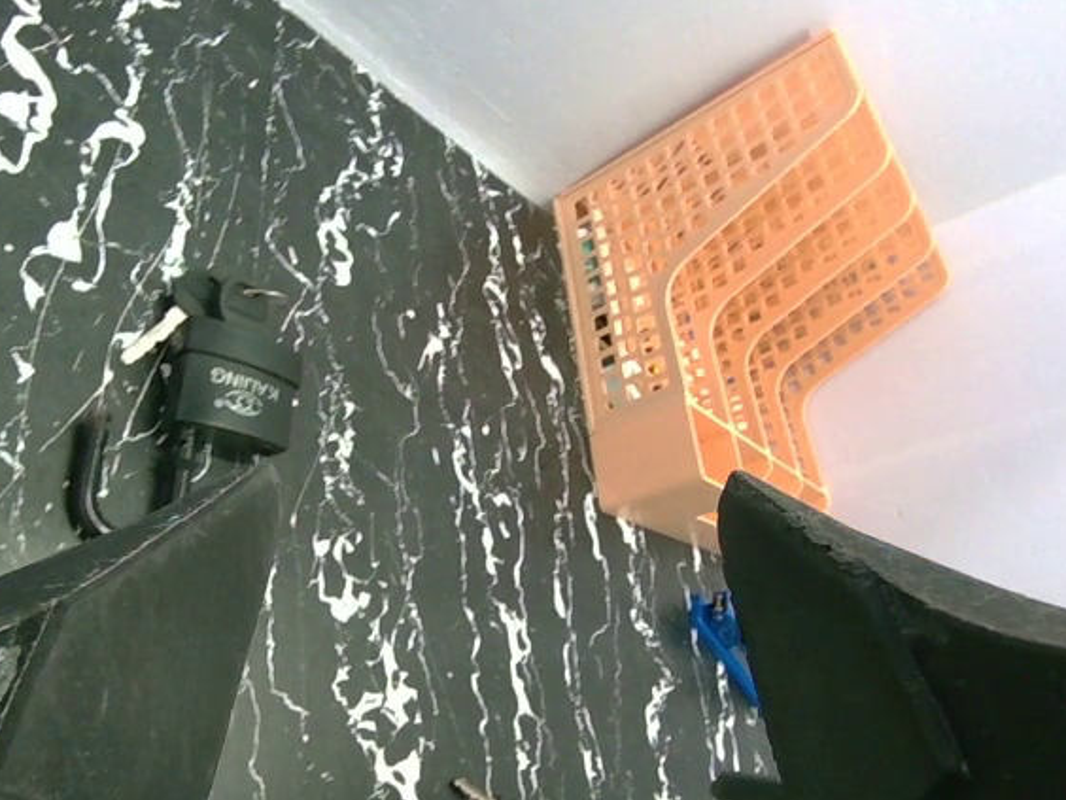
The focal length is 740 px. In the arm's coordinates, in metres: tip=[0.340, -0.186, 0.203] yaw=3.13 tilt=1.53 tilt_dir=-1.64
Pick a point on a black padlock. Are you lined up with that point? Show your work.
Black padlock: pixel (233, 386)
Where the gripper would land if it went straight down: (54, 662)
Offset right in the image ≈ 0.021 m
Offset up in the image ≈ 0.114 m
Image right, in the arm's axes = (cos(yaw), sin(yaw)) = (cos(3.13), sin(3.13)) = (-1.000, 0.012)
Image up, in the arm's axes = (-sin(yaw), cos(yaw)) = (-0.012, -1.000)
Move = offset right · image right + offset up · image up = 0.021 · (-1.000, 0.012) + 0.114 · (-0.012, -1.000) = (-0.022, -0.114) m
Target = tip + move = (0.340, -0.186) + (-0.022, -0.114) = (0.318, -0.300) m
Distance to move = √((-0.022)² + (-0.114)²) = 0.116 m
Lined up (within 0.02 m)? 0.116 ≥ 0.02, so no
